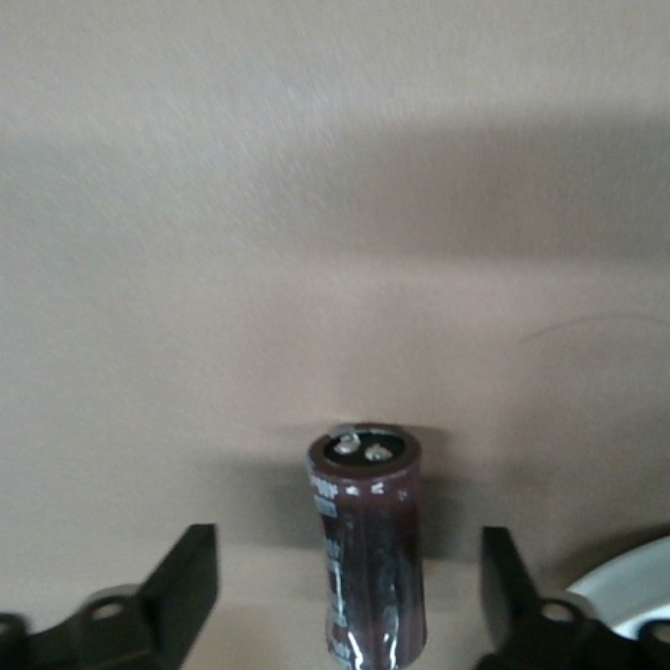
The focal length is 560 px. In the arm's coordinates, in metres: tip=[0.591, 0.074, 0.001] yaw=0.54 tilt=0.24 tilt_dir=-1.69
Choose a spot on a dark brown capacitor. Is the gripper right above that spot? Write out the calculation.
Dark brown capacitor: pixel (369, 546)
Spot straight below the gripper: (347, 566)
Offset right in the picture ~ 0.010 m
Offset up in the picture ~ 0.019 m
Picture right, in the arm's axes = (cos(yaw), sin(yaw)) = (cos(0.54), sin(0.54)) = (0.858, 0.514)
Picture up, in the arm's axes = (-sin(yaw), cos(yaw)) = (-0.514, 0.858)
Move = offset right * picture right + offset up * picture up = 0.010 * (0.858, 0.514) + 0.019 * (-0.514, 0.858) = (-0.001, 0.021) m
New position = tip + move = (0.591, 0.074) + (-0.001, 0.021) = (0.590, 0.095) m
Distance to move = sqrt((-0.001)**2 + 0.021**2) = 0.021 m
Lined up (within 0.02 m)? 0.021 >= 0.02, so no
